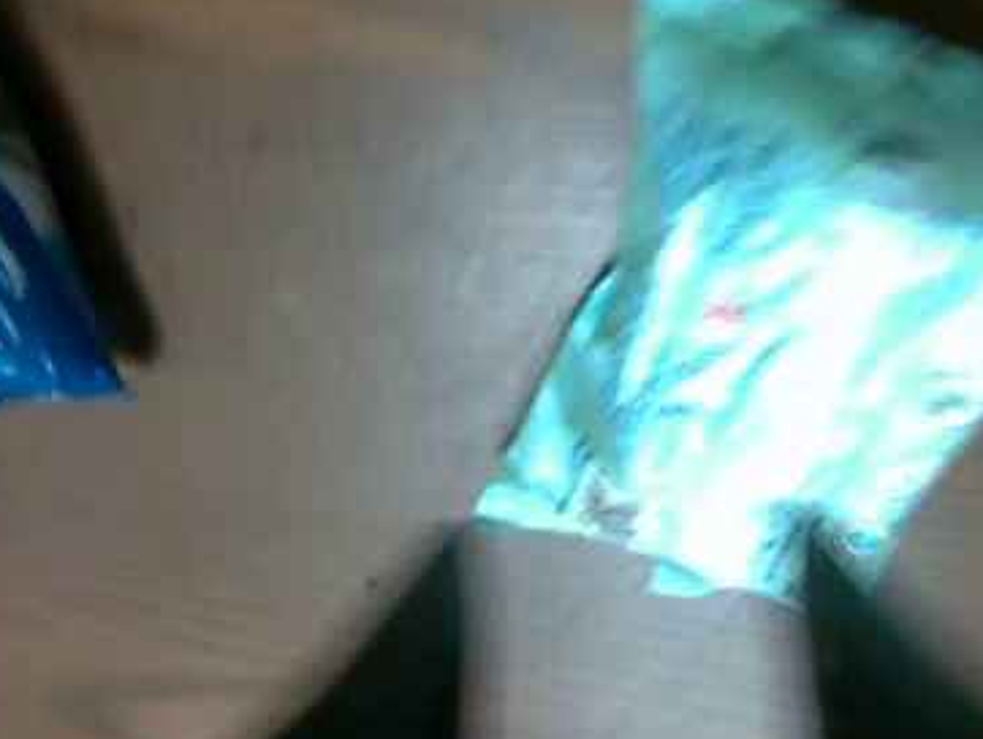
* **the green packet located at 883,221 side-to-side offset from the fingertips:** right: 36 mm
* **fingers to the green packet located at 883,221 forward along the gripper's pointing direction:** 35 mm
